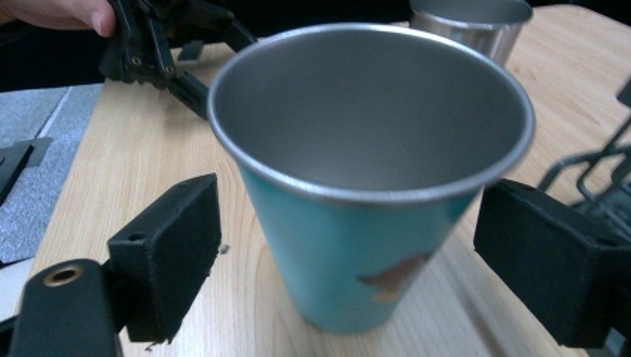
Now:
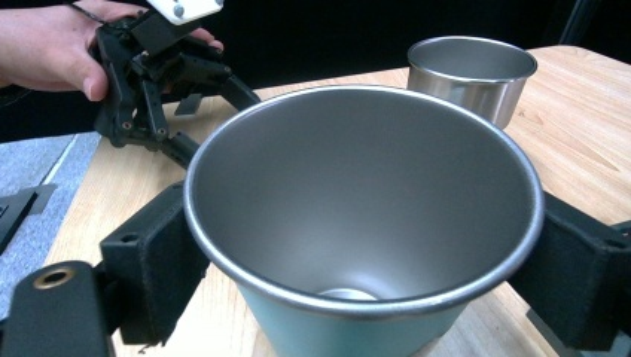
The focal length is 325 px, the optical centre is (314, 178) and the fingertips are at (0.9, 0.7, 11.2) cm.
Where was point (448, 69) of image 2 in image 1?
[449, 13]
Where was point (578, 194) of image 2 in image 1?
[559, 143]
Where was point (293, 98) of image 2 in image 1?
[306, 35]
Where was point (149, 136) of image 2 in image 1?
[157, 73]
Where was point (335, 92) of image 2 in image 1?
[345, 31]
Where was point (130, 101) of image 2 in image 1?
[138, 38]
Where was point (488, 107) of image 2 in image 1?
[485, 52]
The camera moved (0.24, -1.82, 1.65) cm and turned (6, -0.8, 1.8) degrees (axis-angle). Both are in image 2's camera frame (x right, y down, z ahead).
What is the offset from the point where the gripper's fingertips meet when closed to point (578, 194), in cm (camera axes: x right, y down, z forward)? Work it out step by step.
In image 1: (559, 143)
Lens distortion: small
With the camera's turn undone = (559, 143) rotated by (-6, 0.8, -1.8) degrees = (564, 169)
Disparity in y = 169 - 194 = -25 px
Pixels from centre = 169 - 178 = -9 px
Depth = (focal length * move down - pixels from centre * move ahead) / disparity = (325 * (-1.82) - (-9) * 1.65) / (-25) = (-591.5 - (-14.85)) / (-25) = -576.65 / (-25) = 23.1 cm
Right of the camera = (x - centre x) * depth / focal length = (578 - 314) * 23.1 / 325 = 18.8 cm
Down from the camera = (y - centre y) * depth / focal length = (194 - 178) * 23.1 / 325 = 1.1 cm
Offset = (right, down, depth) - fingertips = (18.8, 1.1, 23.1) - (0.9, 0.7, 11.2) = (17.9, 0.4, 11.9) cm
Between the fingers? no
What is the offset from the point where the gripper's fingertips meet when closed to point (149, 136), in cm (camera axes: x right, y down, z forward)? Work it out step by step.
In image 1: (157, 73)
Lens distortion: small
With the camera's turn undone = (157, 73) rotated by (-6, 0.8, -1.8) degrees = (164, 115)
Disparity in y = 115 - 136 = -21 px
Pixels from centre = 115 - 178 = -63 px
Depth = (focal length * move down - pixels from centre * move ahead) / disparity = (325 * (-1.82) - (-63) * 1.65) / (-21) = (-591.5 - (-103.95)) / (-21) = -487.55 / (-21) = 23.2 cm
Right of the camera = (x - centre x) * depth / focal length = (149 - 314) * 23.2 / 325 = -11.8 cm
Down from the camera = (y - centre y) * depth / focal length = (136 - 178) * 23.2 / 325 = -3.0 cm
Offset = (right, down, depth) - fingertips = (-11.8, -3.0, 23.2) - (0.9, 0.7, 11.2) = (-12.7, -3.7, 12.0) cm
Between the fingers? no
